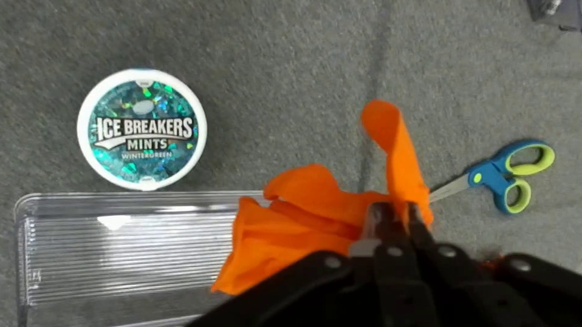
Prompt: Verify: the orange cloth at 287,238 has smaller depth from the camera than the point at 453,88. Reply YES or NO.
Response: YES

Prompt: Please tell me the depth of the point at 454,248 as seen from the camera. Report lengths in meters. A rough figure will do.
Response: ~0.13 m

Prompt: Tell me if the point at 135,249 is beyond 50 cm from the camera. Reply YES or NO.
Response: NO

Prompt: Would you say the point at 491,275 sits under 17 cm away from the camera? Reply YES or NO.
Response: YES

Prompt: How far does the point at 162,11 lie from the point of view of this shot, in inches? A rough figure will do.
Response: ~11 in

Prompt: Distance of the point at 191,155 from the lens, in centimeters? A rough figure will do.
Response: ~30 cm

